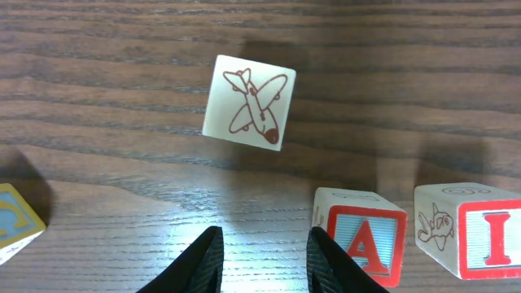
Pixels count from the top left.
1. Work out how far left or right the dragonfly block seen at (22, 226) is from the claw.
left by 4.3 inches
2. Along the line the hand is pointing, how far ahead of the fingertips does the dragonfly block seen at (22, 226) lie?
0.8 inches
